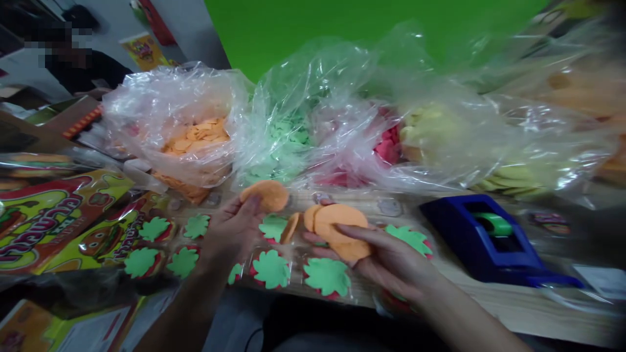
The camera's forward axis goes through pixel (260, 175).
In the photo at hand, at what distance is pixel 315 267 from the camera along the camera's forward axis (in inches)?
9.96

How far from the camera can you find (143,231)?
1.200 feet

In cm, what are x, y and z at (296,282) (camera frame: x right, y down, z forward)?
(6.5, 25.3, 27.3)

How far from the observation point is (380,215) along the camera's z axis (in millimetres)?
302

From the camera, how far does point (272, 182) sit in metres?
0.177

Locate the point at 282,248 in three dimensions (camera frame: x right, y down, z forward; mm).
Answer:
(42, 187, 295)

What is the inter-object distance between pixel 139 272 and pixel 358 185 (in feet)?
1.661

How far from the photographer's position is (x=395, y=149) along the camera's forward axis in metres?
0.350

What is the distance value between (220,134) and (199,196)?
0.243 m

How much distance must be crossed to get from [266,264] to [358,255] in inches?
6.47

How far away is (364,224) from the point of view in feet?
0.587

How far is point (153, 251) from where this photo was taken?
337 millimetres

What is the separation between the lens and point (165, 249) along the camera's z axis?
1.116ft

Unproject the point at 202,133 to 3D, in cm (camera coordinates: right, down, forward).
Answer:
(-18.4, -17.6, 48.0)

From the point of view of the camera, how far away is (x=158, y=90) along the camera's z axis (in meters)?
0.448

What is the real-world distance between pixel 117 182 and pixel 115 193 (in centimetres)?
3.0
